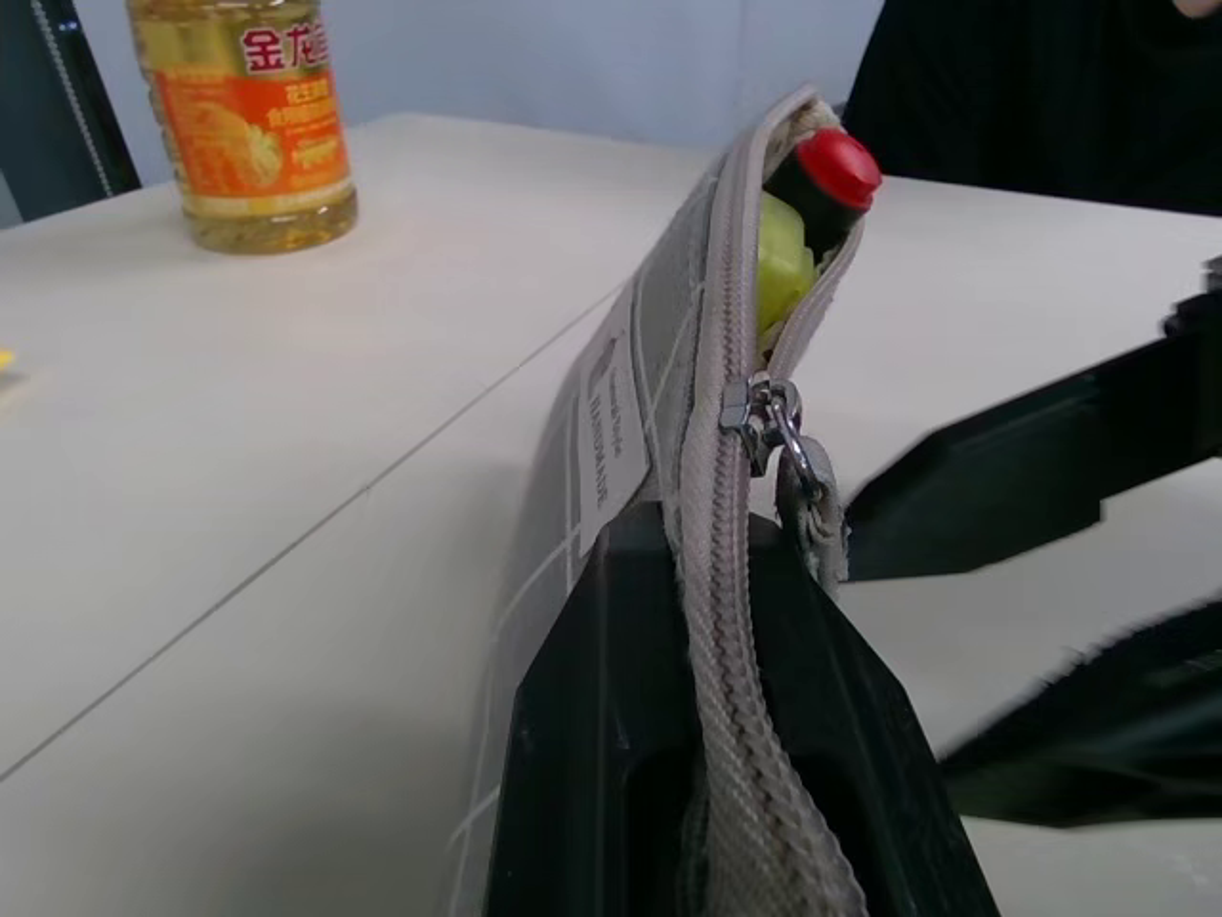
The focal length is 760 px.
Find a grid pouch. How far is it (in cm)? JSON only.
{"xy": [642, 352], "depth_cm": 12.1}
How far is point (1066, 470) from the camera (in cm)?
13.7
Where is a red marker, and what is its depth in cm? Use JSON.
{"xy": [833, 176], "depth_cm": 12.9}
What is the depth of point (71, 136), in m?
0.75
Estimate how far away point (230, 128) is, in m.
0.42
